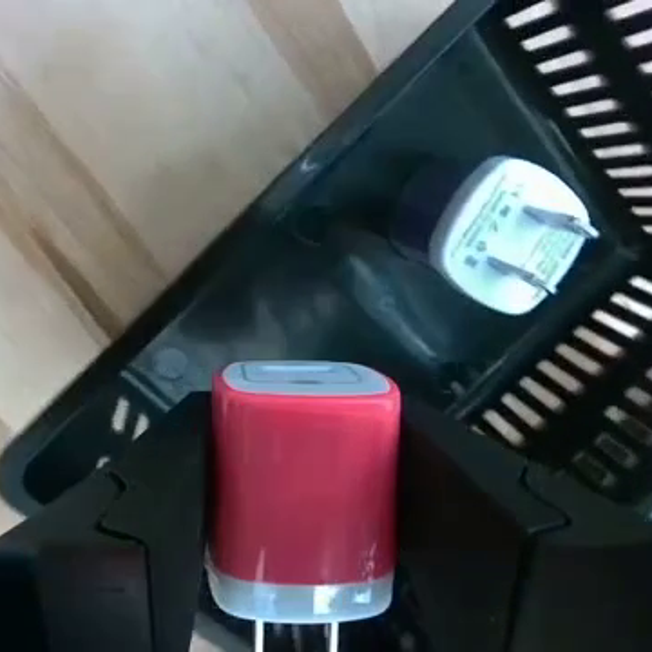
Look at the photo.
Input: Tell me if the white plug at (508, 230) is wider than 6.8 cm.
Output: No
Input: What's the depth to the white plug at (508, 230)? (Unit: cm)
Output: 12.4 cm.
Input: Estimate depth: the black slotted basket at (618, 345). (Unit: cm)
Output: The camera is 15.6 cm from the black slotted basket at (618, 345).
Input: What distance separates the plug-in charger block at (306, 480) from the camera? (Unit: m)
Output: About 0.083 m.
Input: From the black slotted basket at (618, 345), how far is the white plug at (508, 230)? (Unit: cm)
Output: About 5.9 cm.
